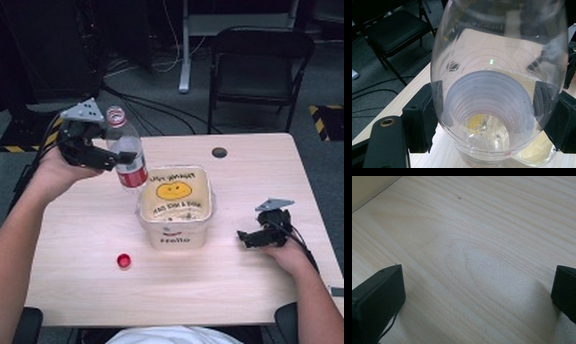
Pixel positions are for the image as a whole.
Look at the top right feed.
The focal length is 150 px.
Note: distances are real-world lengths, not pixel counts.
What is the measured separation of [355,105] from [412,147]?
1529mm

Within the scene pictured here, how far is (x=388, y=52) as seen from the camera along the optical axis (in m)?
1.038

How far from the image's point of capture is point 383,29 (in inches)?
46.33

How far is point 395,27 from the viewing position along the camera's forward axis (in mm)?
1167

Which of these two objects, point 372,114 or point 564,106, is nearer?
point 564,106

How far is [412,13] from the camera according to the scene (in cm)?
203.6

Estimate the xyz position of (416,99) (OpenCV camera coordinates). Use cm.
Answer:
(-2.4, 0.8, 8.0)

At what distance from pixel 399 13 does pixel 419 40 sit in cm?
42.5

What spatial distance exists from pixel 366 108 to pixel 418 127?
1.450 metres

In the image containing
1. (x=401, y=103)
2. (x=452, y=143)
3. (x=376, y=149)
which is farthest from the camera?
(x=401, y=103)

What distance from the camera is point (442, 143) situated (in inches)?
15.23

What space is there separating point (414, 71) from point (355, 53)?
33.20 inches

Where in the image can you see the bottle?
(495,87)

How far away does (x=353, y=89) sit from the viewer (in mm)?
1441

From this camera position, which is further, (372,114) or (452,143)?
(372,114)

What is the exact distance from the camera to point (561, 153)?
326 mm

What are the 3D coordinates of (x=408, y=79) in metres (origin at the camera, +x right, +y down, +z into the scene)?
(-0.490, -0.040, 1.390)

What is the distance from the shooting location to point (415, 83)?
0.523 meters
